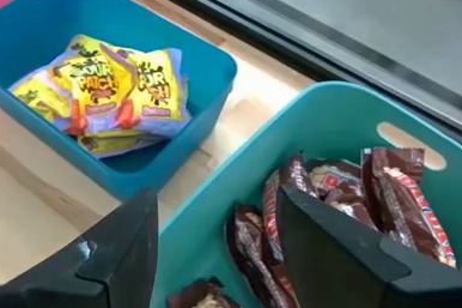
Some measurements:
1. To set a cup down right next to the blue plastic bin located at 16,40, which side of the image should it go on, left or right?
left
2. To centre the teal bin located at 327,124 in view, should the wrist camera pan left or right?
right
